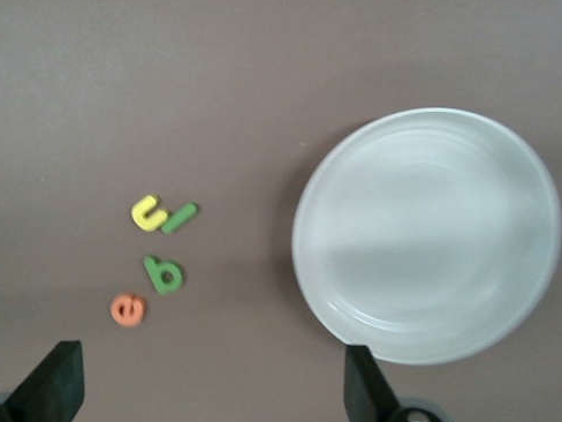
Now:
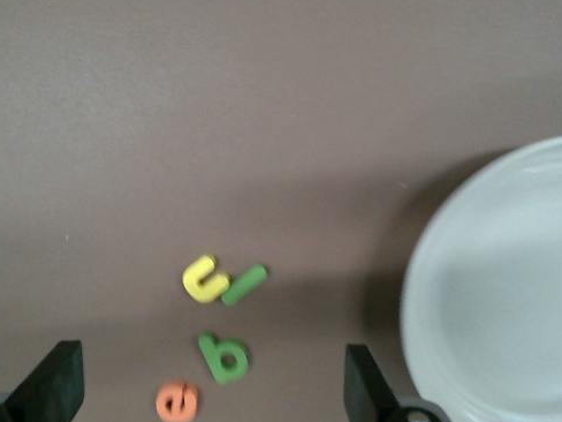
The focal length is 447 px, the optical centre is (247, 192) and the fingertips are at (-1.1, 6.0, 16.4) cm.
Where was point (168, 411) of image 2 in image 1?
[121, 314]
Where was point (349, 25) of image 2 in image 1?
[263, 18]
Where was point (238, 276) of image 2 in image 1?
[175, 211]
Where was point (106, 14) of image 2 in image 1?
[73, 3]
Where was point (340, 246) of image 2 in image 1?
[253, 190]
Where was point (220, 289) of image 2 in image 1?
[161, 221]
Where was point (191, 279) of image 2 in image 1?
[138, 213]
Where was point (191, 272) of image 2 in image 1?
[138, 208]
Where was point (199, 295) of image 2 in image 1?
[144, 225]
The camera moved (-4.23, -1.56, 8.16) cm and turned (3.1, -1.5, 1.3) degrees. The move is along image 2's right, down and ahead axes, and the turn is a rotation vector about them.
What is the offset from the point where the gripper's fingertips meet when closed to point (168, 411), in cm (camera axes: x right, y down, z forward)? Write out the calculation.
Match in image 1: (121, 314)
Lens distortion: small
Corrected for the turn = (121, 314) rotated by (-3.1, 1.5, -1.3) degrees = (135, 342)
Disparity in y = 342 - 411 = -69 px
Pixels from centre = 342 - 192 = 150 px
Depth = (focal length × move down - pixels from centre × move ahead) / disparity = (447 × (-1.56) - 150 × 8.16) / (-69) = (-697.32 - 1224) / (-69) = -1921.32 / (-69) = 27.8 cm
Right of the camera = (x - centre x) × depth / focal length = (168 - 247) × 27.8 / 447 = -4.9 cm
Down from the camera = (y - centre y) × depth / focal length = (411 - 192) × 27.8 / 447 = 13.6 cm
From the fingertips = (right, down, depth) - fingertips = (-4.9, 13.6, 27.8) - (-1.1, 6.0, 16.4) = (-3.8, 7.6, 11.4) cm
Between the fingers? no
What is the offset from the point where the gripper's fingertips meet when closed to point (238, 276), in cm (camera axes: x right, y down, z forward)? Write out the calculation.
Match in image 1: (175, 211)
Lens distortion: small
Corrected for the turn = (175, 211) rotated by (-3.1, 1.5, -1.3) degrees = (187, 237)
Disparity in x = 187 - 238 = -51 px
Pixels from centre = 187 - 247 = -60 px
Depth = (focal length × move right - pixels from centre × move ahead) / disparity = (447 × (-4.23) - (-60) × 8.16) / (-51) = (-1890.81 - (-489.6)) / (-51) = -1401.21 / (-51) = 27.5 cm
Right of the camera = (x - centre x) × depth / focal length = (238 - 247) × 27.5 / 447 = -0.6 cm
Down from the camera = (y - centre y) × depth / focal length = (276 - 192) × 27.5 / 447 = 5.2 cm
From the fingertips = (right, down, depth) - fingertips = (-0.6, 5.2, 27.5) - (-1.1, 6.0, 16.4) = (0.5, -0.8, 11.1) cm
Between the fingers? no
